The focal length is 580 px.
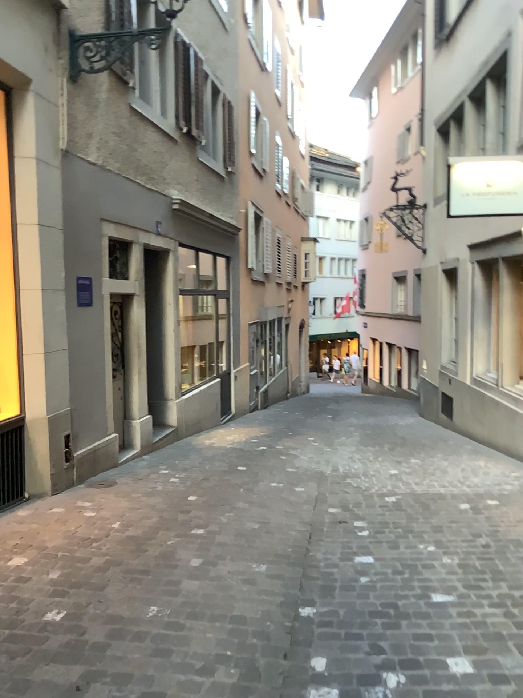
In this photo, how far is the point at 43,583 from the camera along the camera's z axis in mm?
3080

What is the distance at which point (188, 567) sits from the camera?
132 inches

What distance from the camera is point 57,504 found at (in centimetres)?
450

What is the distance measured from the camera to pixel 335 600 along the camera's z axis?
2.99 m

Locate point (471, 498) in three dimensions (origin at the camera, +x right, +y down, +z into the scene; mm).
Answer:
(1740, 1299, 4762)

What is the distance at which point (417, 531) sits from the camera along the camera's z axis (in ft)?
13.1

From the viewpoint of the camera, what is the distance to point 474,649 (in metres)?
2.50

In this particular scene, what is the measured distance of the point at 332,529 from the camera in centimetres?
411

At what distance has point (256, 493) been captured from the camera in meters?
4.98

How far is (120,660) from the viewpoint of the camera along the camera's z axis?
2.38 metres

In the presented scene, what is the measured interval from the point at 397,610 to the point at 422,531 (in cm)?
122

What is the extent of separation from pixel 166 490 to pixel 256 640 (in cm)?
250

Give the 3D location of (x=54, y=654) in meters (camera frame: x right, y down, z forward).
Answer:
(-0.86, 1.31, 2.41)

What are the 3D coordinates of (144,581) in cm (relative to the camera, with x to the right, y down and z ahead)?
(-63, 130, 314)
